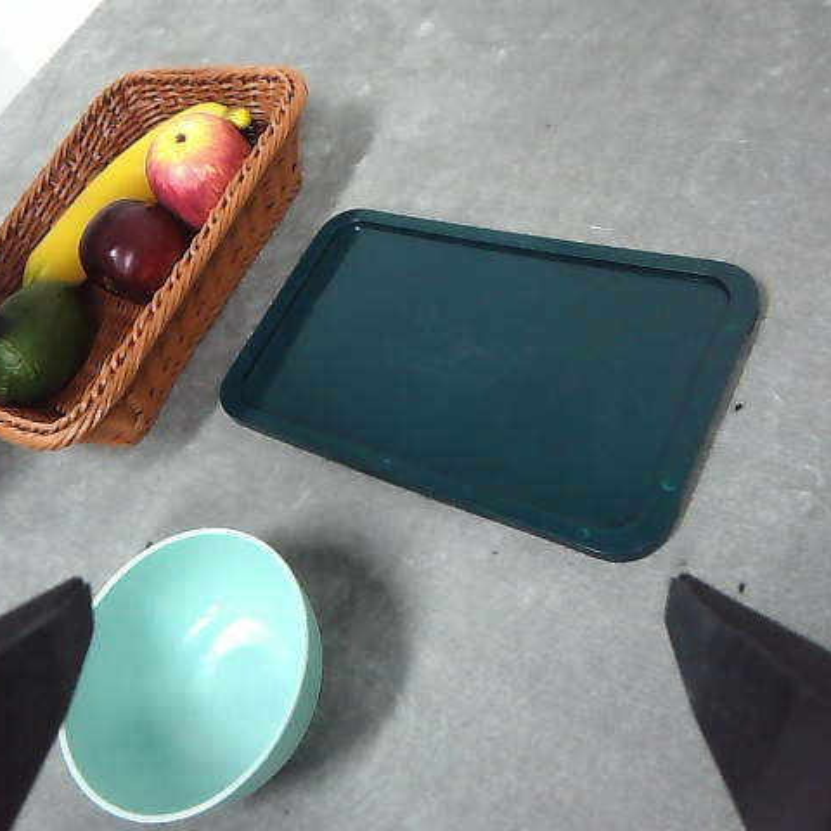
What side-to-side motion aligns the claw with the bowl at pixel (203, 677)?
8.6 cm left.
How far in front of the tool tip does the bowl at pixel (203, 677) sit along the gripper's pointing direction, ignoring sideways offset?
~20.4 cm.
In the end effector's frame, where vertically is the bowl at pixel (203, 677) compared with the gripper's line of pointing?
18.5 cm down.
